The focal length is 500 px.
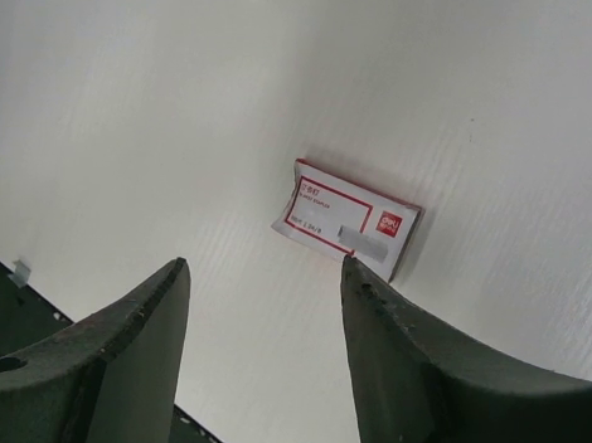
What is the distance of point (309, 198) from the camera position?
25.3cm

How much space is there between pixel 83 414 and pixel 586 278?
0.691ft

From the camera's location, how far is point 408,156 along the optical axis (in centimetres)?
24.1

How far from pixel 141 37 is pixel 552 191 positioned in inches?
9.89

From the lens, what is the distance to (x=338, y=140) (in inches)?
10.06

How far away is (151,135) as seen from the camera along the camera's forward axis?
0.307 metres

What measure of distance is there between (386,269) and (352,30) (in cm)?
12.2

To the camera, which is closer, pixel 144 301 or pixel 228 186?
pixel 144 301

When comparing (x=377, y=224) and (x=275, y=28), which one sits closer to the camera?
(x=377, y=224)

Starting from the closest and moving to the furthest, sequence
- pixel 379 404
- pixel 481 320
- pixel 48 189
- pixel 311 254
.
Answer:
pixel 379 404
pixel 481 320
pixel 311 254
pixel 48 189

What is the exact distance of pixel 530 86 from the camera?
0.217m

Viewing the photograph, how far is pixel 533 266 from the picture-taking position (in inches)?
8.70

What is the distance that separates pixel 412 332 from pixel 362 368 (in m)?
0.032

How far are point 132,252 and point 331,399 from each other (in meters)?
0.155

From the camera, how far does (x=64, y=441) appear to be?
0.060 m

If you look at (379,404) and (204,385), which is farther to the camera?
(204,385)

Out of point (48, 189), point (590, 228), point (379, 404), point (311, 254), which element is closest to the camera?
point (379, 404)

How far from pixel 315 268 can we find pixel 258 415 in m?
0.094

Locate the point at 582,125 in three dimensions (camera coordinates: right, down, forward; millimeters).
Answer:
(121, -41, 209)

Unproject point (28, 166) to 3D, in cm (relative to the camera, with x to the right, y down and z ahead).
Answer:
(-20.0, -4.1, 35.8)

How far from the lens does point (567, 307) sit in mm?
216

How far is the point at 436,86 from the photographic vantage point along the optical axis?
0.766ft

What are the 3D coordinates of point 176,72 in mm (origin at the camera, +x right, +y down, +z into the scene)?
(-73, -91, 296)
